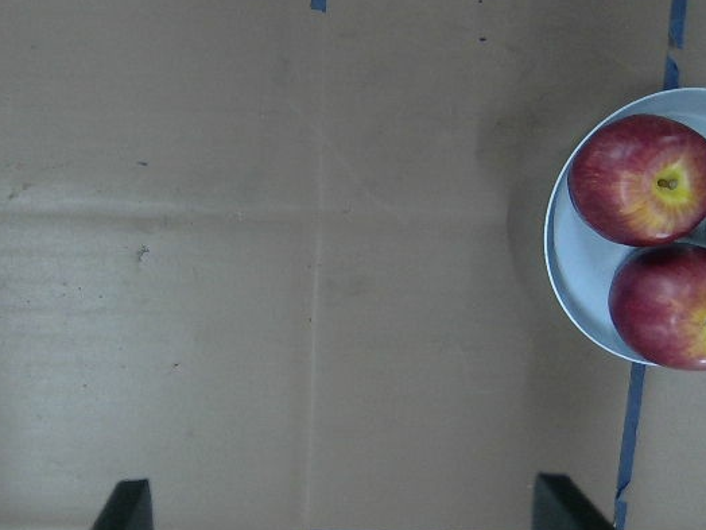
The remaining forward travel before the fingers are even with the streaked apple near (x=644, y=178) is 0.207 m.
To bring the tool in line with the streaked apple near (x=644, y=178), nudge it right.
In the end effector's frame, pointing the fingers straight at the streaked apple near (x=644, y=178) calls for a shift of 0.187 m right and 0.088 m up.
